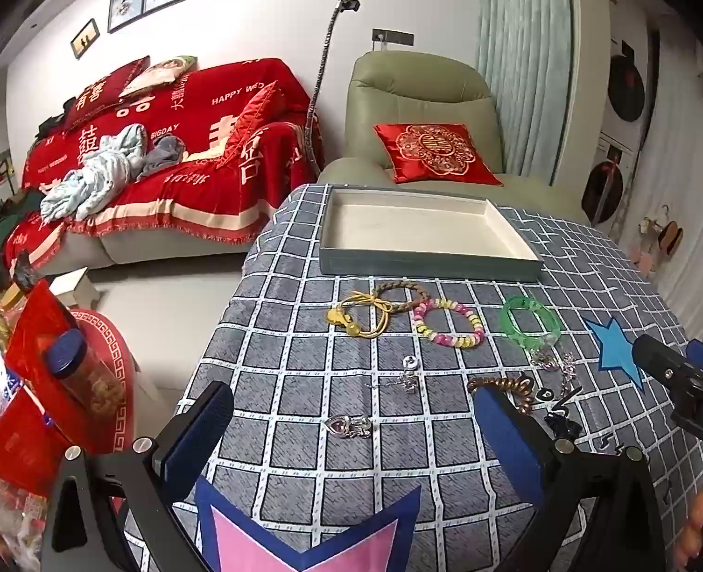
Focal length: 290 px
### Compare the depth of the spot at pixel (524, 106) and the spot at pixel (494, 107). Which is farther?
the spot at pixel (494, 107)

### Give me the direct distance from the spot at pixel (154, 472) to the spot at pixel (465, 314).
roughly 0.292 meters

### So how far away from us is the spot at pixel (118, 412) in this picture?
roughly 0.347 meters

